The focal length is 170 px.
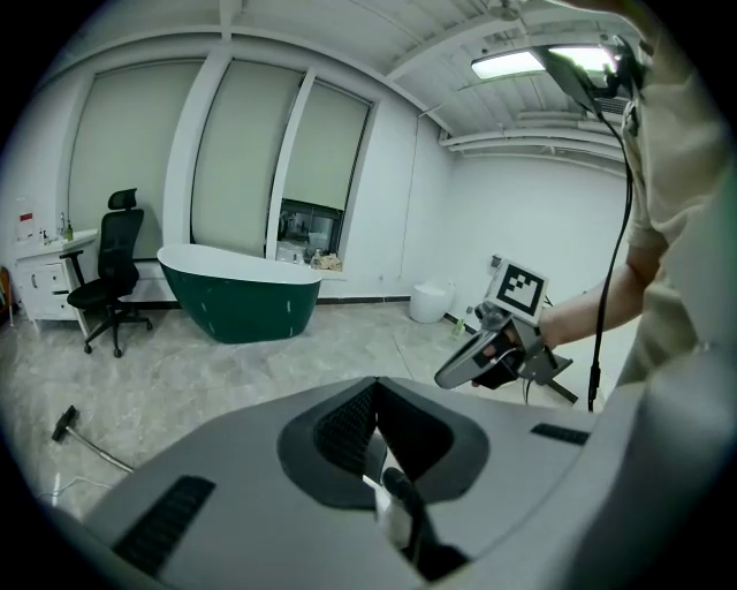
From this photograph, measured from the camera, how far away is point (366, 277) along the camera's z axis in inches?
89.32

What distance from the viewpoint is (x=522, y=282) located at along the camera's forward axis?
17.3 cm

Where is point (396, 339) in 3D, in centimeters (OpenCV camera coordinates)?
(25.6, 45.8, 174.2)

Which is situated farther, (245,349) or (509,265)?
(245,349)

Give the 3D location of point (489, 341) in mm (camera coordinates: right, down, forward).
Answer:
(145, 58, 187)

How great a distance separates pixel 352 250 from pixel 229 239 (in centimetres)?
133.6

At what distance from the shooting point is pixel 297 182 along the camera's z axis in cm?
153.6

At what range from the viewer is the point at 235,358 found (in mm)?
991

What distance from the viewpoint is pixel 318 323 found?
1.69 m

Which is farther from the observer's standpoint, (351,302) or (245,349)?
(351,302)

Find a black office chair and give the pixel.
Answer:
(109,271)

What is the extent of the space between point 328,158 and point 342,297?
5.369 feet

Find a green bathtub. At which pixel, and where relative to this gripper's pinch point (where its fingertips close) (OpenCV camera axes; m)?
(236, 294), offset (-0.855, -0.055, 0.826)

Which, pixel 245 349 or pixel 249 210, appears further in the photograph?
pixel 249 210

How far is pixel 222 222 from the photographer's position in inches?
51.72

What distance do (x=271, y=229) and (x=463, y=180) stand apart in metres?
2.64

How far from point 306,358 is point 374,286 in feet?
4.66

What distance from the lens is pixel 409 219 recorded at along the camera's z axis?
222.5 centimetres

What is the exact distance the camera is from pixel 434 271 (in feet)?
8.70
